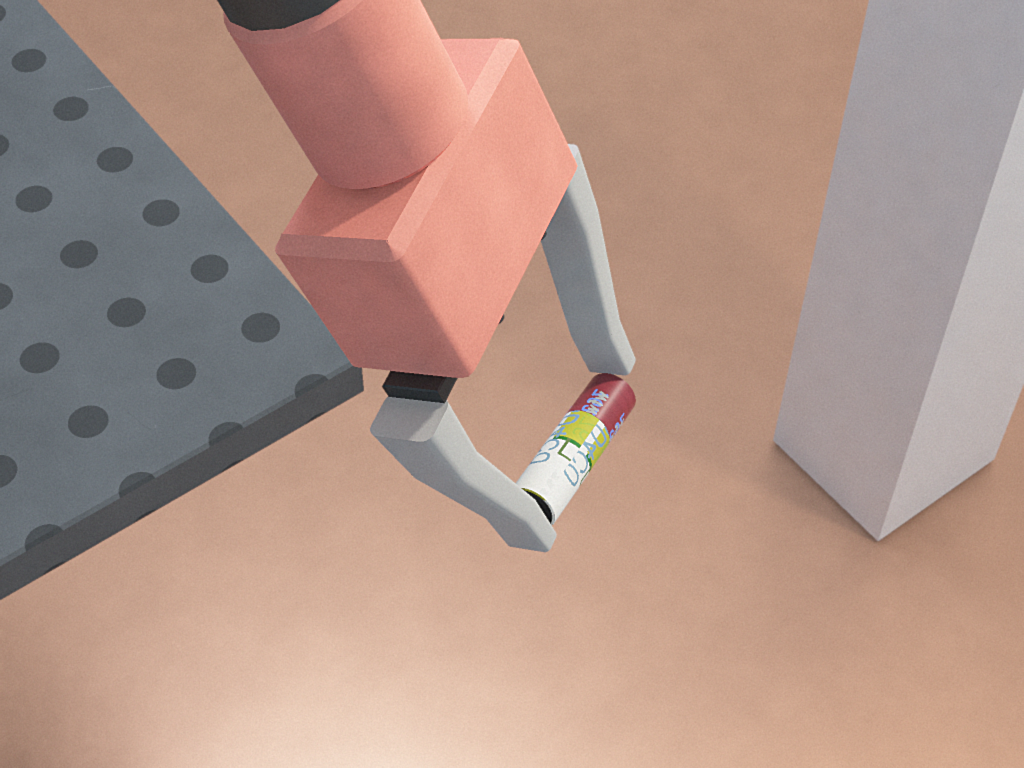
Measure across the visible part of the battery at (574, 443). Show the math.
Real span ≈ 1.8 cm
Edge pixels: (555, 429), (597, 459)
Span in pixels = √((597 − 555)² + (459 − 429)²) = 52 px
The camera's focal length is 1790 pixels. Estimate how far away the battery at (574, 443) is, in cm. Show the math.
Depth = focal length × real span ÷ span in pixels = 1790 × 1.8 ÷ 52 = 62.0 cm
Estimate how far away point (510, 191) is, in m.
0.527
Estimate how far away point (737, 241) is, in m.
2.233
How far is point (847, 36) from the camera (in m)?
2.468
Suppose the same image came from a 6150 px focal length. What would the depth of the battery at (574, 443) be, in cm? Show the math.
Depth = focal length × real span ÷ span in pixels = 6150 × 1.8 ÷ 52 = 212.9 cm
